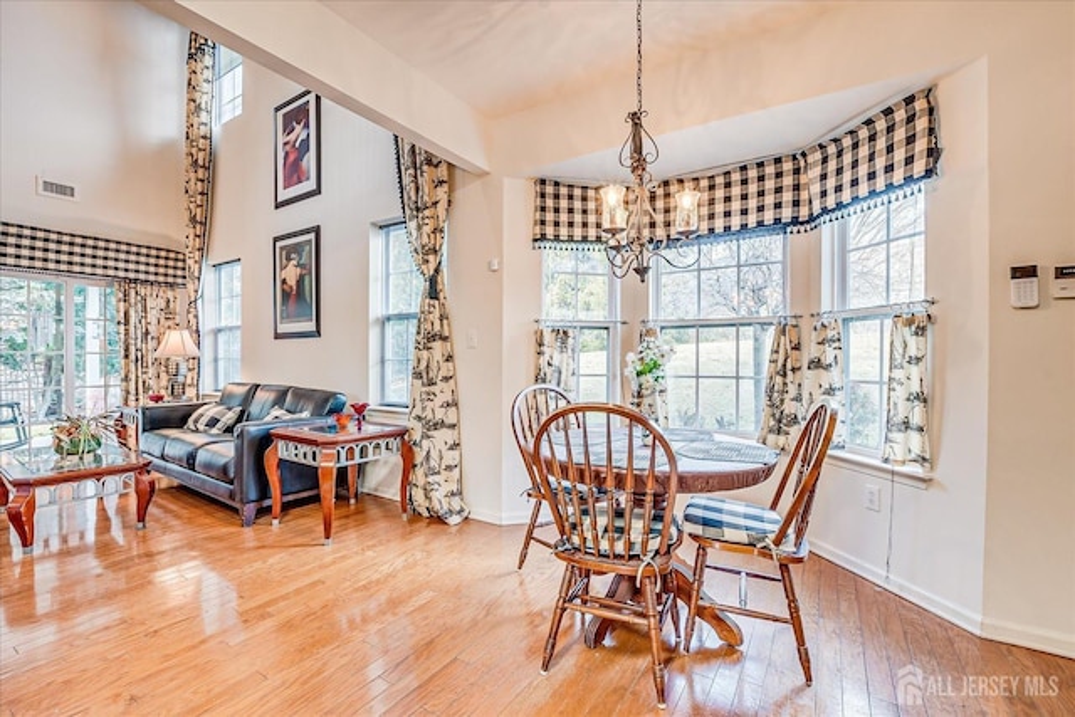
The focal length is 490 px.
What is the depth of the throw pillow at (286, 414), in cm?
386.9
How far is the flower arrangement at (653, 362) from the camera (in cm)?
228.7
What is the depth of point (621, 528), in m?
1.762
